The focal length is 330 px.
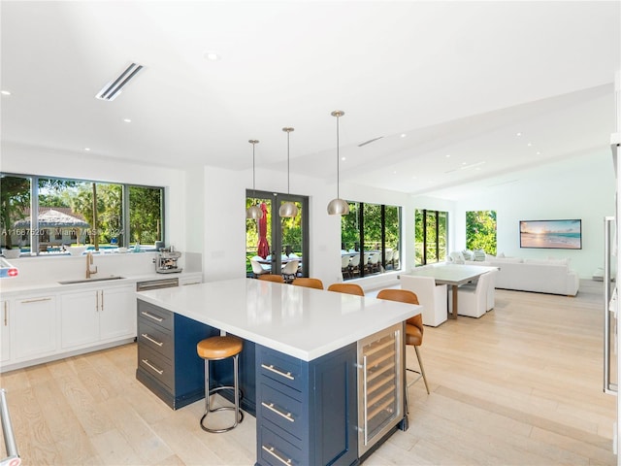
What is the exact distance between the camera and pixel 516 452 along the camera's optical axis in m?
2.21

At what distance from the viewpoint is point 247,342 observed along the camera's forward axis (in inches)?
112

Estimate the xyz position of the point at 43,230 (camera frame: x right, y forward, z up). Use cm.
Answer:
(-345, 429, 3)

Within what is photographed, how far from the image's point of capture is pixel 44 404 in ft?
9.48

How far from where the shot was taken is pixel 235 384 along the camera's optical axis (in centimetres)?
258

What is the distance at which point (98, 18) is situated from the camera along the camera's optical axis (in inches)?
68.1

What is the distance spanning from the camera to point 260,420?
6.70 ft

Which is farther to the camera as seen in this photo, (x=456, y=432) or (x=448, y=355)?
(x=448, y=355)

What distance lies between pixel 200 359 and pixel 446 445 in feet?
6.67

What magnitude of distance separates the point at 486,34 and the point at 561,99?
3.06 metres

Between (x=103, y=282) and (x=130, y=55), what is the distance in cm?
308

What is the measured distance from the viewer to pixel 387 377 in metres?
2.31

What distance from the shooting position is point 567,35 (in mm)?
1877

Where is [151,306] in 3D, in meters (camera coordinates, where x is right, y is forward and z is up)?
(-1.45, 3.03, -0.67)

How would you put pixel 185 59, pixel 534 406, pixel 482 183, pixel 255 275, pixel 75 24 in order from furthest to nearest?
pixel 482 183 > pixel 255 275 > pixel 534 406 > pixel 185 59 > pixel 75 24

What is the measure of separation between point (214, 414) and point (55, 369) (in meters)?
2.19

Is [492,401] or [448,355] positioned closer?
[492,401]

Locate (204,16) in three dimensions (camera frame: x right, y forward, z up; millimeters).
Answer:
(-547, 1709, 1112)

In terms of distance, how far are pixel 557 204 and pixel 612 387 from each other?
34.6 ft

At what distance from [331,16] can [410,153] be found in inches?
183

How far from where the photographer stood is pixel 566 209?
10328 mm

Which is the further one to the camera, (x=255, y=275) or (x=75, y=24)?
(x=255, y=275)

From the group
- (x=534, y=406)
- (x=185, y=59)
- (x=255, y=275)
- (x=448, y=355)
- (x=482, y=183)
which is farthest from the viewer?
(x=482, y=183)
